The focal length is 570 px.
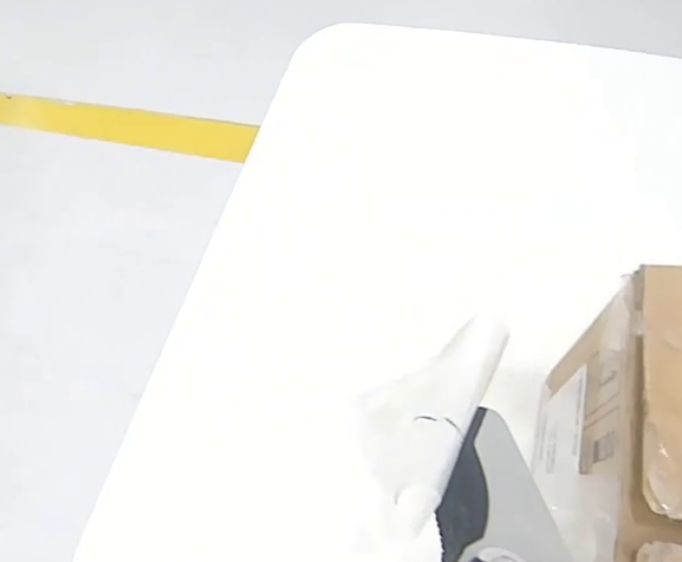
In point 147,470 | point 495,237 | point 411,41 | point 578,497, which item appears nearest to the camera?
point 578,497

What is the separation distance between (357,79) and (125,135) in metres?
0.98

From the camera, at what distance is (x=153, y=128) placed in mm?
1386

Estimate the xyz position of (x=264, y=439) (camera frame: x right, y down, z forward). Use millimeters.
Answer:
(-56, 120, 427)

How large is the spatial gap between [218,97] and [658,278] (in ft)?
4.18

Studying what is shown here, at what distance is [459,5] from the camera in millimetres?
1462

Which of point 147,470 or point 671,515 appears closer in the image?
point 671,515

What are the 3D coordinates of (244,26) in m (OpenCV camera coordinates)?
(-0.242, -0.628, 1.503)

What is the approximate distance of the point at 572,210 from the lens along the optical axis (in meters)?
0.50

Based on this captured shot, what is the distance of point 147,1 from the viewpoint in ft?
5.20

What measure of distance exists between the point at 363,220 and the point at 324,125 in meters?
0.11

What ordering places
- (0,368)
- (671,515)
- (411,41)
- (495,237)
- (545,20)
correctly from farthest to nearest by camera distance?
(545,20) > (0,368) > (411,41) > (495,237) > (671,515)

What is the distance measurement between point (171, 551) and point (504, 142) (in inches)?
16.70

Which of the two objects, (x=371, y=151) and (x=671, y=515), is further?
(x=371, y=151)

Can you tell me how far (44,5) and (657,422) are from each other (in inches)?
74.94

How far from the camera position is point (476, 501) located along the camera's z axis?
0.11 m

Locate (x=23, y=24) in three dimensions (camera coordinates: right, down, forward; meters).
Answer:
(-0.910, -0.767, 1.607)

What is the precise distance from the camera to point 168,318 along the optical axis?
1.16 metres

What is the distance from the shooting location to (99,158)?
53.47 inches

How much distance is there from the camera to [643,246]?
1.581 feet

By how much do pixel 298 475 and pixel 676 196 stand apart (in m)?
0.35

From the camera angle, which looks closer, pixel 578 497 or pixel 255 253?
pixel 578 497

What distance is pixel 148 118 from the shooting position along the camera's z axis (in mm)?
1401
